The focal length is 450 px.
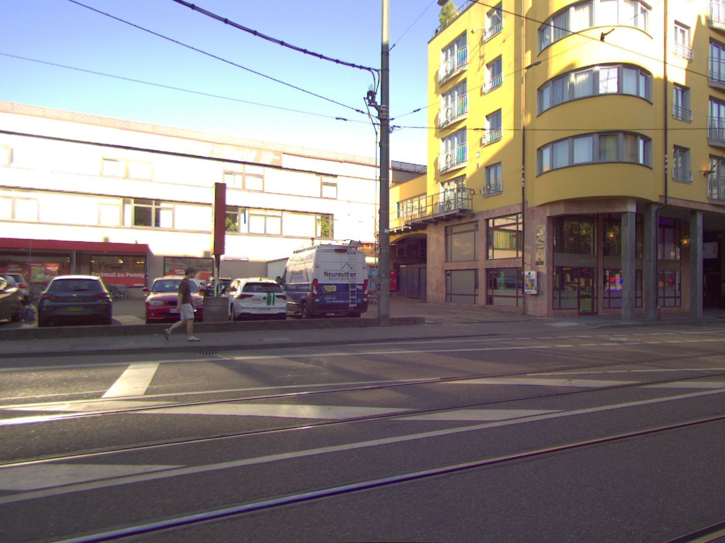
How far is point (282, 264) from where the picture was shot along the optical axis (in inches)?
1309

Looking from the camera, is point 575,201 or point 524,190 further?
point 524,190

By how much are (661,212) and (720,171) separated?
393cm

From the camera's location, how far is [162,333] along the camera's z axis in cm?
1353

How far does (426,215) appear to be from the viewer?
2894 cm

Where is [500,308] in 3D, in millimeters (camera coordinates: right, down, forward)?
(7186, 1855, 22833)

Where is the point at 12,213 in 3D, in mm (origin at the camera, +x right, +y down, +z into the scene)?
(-20041, -3205, 27041)

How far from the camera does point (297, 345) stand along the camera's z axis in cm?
1386

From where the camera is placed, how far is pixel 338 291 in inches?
595

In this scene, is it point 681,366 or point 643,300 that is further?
point 643,300

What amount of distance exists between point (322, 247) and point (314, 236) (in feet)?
3.41

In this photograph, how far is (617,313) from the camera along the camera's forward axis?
2193 centimetres

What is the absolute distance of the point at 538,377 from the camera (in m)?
8.54

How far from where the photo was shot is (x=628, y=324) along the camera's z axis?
17952 mm

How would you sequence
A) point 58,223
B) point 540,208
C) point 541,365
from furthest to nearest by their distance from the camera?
point 58,223 > point 540,208 > point 541,365

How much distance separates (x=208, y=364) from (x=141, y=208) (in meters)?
21.9

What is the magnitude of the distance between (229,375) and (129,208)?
23.2m

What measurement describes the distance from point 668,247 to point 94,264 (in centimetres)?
3274

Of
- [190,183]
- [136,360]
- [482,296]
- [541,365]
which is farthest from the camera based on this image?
[190,183]

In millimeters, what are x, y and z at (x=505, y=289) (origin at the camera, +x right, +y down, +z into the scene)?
(8934, 1074, 27277)

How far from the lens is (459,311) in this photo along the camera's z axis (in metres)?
25.8

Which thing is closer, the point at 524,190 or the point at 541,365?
the point at 541,365

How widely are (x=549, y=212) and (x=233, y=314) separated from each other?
14.2m
